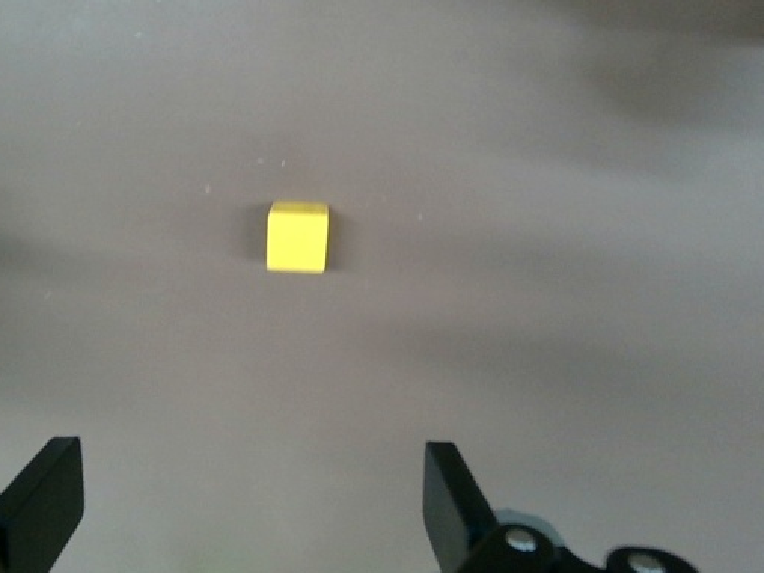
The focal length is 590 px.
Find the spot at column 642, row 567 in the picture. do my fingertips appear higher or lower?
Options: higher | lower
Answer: higher
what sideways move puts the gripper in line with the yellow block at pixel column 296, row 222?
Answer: 1.3 cm to the right
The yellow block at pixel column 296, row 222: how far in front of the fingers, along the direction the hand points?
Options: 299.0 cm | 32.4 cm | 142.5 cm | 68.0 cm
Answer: 32.4 cm
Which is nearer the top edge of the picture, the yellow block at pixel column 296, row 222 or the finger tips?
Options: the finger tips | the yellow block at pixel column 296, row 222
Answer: the yellow block at pixel column 296, row 222
